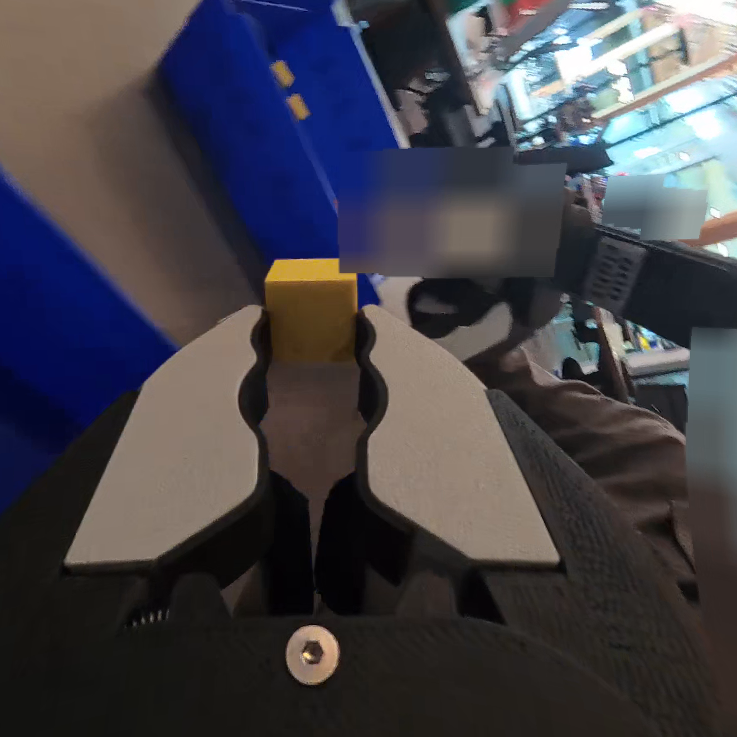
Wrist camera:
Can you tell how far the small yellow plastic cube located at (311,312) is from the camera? around 12.3 cm
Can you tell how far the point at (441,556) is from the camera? around 6.7 cm
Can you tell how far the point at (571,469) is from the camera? around 8.2 cm
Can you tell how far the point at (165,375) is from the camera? around 9.3 cm
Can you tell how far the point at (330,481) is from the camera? around 44.9 cm
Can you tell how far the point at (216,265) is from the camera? around 37.1 cm
